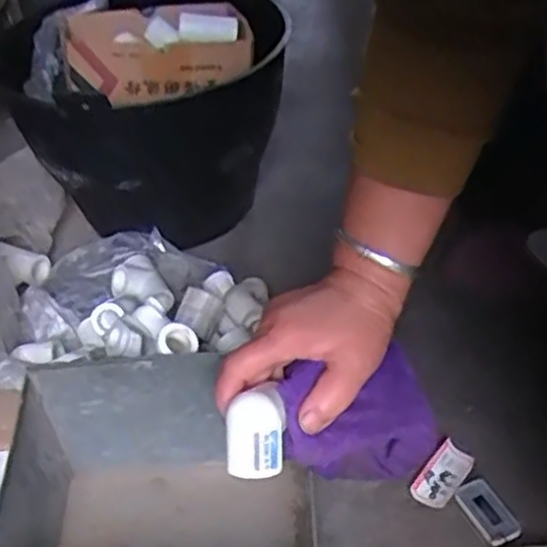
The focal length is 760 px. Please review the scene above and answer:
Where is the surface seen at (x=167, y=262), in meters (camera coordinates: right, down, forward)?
(-0.110, -0.011, 0.787)

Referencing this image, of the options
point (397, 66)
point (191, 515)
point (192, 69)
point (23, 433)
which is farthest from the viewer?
point (192, 69)

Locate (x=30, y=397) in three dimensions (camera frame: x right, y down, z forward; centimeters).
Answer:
(-17.3, 8.9, 53.2)

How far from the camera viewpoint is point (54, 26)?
76.6cm

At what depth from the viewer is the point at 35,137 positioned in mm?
679

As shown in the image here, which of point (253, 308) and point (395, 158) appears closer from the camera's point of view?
point (395, 158)

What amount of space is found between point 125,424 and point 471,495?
0.271m

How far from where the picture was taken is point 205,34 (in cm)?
77.4

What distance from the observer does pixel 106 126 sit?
2.075 ft

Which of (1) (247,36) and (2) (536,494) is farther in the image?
(1) (247,36)

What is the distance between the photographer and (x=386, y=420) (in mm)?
436

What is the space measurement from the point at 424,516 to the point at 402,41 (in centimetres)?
34.3

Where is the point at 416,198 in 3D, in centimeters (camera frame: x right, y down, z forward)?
(8.3, -4.3, 44.6)

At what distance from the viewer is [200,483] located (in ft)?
1.972

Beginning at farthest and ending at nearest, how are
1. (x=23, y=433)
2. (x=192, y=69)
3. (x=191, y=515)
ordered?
(x=192, y=69), (x=191, y=515), (x=23, y=433)

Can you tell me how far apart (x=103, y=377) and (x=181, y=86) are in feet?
1.055

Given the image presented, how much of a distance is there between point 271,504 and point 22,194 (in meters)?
0.441

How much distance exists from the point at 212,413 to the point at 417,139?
0.258 metres

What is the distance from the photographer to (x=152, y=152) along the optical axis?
0.675 m

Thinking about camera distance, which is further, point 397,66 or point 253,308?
point 253,308

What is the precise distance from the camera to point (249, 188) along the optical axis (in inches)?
32.29

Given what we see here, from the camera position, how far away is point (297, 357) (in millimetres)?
442

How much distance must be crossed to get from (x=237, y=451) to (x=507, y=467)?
272mm
